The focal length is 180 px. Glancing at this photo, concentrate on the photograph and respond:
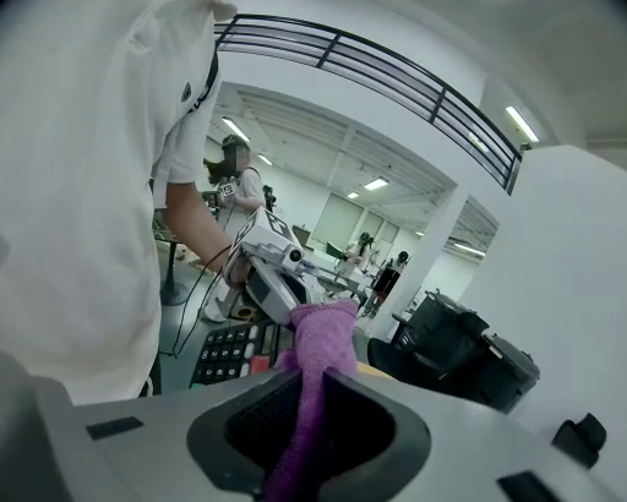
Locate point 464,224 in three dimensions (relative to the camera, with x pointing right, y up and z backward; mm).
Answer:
(3319, 674, -3429)

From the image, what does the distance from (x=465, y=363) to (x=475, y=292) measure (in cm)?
134.9

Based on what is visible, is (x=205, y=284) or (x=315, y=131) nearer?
(x=205, y=284)

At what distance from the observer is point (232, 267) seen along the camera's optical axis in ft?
0.749

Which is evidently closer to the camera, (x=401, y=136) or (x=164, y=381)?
(x=164, y=381)

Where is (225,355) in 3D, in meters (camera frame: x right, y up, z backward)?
(-0.093, -0.107, -0.163)

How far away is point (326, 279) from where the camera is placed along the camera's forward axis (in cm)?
222.5

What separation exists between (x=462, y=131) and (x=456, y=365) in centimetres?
276.1

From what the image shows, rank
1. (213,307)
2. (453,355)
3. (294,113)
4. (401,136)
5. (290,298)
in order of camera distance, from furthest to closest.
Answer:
(294,113) > (401,136) > (213,307) > (453,355) > (290,298)

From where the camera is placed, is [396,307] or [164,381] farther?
[396,307]

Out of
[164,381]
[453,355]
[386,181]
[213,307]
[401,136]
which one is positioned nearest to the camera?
[164,381]

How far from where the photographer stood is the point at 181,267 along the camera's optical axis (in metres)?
1.997

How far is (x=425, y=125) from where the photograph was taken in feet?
5.826

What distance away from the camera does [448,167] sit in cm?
183.7

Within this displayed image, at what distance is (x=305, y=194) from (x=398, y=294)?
174.64 inches

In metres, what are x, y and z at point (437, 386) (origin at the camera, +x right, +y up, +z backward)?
(1.067, -1.112, -1.128)

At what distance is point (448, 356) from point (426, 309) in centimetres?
58.8

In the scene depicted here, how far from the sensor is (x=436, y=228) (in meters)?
1.996

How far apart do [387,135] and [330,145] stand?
1513 mm

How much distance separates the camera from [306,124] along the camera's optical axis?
2692 mm

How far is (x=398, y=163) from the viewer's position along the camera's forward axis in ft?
8.986

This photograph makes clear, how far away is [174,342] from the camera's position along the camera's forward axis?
108.8 cm

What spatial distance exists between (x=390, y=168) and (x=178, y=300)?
3589 mm
